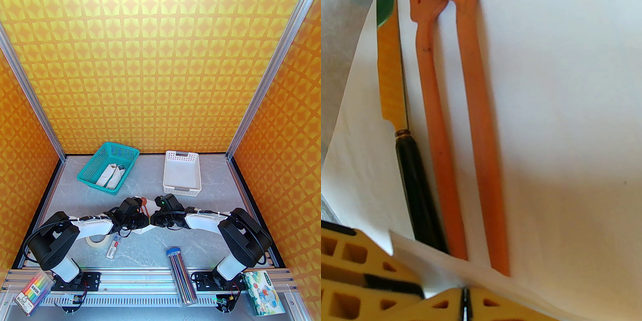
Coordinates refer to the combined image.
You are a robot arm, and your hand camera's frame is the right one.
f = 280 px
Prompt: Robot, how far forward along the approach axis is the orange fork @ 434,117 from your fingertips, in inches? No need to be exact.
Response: 2 in

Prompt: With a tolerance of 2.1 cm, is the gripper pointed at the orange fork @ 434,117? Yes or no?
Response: No

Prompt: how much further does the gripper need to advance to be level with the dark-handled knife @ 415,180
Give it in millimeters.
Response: 45 mm

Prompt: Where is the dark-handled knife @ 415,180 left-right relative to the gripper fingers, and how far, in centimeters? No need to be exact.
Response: 2 cm left

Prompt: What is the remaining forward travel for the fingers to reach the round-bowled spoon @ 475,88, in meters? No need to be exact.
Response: 0.04 m

